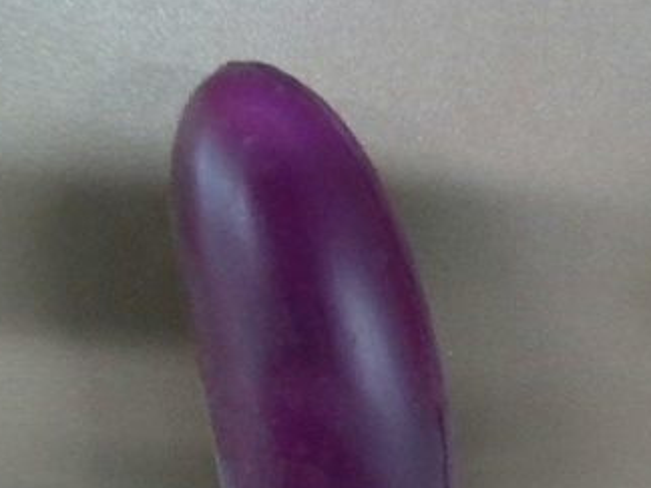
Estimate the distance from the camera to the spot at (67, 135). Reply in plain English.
From the look of it, the spot at (67, 135) is 13.1 cm from the camera.

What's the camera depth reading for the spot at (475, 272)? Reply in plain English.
The picture puts the spot at (475, 272) at a depth of 14.7 cm.

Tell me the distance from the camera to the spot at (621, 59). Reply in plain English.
The camera sees the spot at (621, 59) at a depth of 14.2 cm.

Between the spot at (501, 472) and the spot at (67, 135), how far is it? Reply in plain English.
From the spot at (67, 135) to the spot at (501, 472) it is 10.5 cm.

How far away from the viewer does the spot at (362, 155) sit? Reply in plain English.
The spot at (362, 155) has a depth from the camera of 11.9 cm.

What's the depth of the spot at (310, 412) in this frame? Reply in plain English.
The spot at (310, 412) has a depth from the camera of 11.0 cm.

